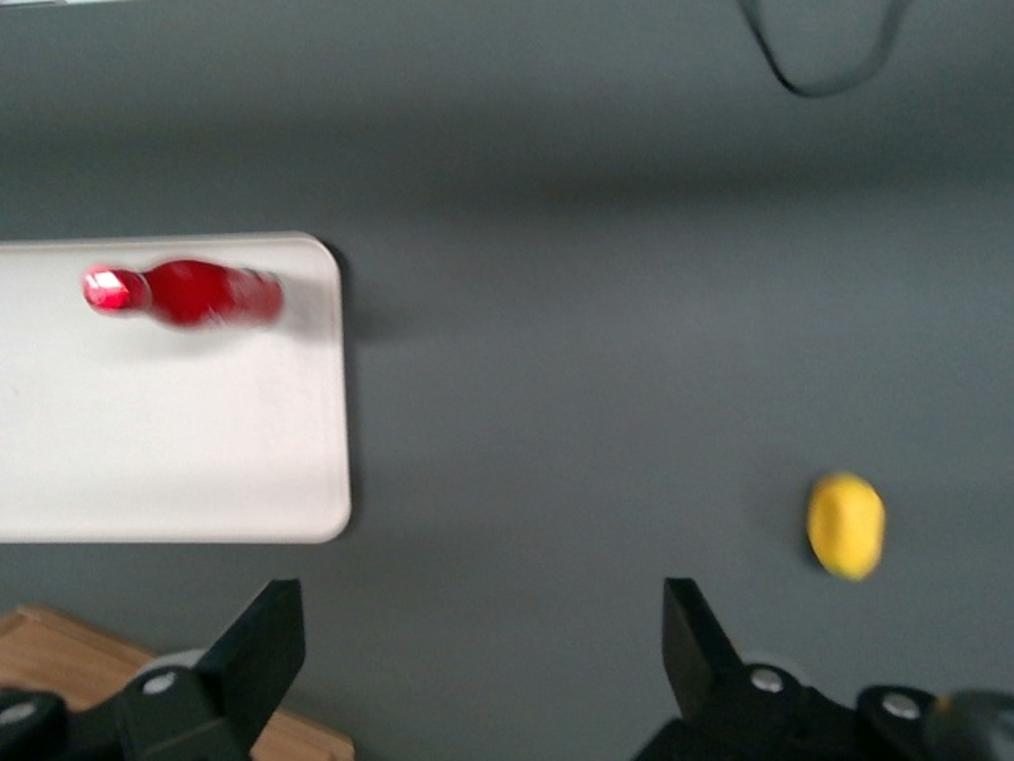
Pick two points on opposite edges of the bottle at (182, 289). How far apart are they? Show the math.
Physical size ~ 4.4 cm
Edges: (182, 260), (182, 327)
Size in the image = 327 - 260 = 67 px
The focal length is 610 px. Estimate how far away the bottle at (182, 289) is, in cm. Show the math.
Depth = focal length * physical size / size in the image = 610 * 4.4 / 67 = 40.1 cm
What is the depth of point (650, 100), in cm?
51.1
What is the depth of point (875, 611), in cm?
53.7
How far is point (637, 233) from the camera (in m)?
0.52
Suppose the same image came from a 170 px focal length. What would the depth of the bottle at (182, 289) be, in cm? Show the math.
Depth = focal length * physical size / size in the image = 170 * 4.4 / 67 = 11.2 cm
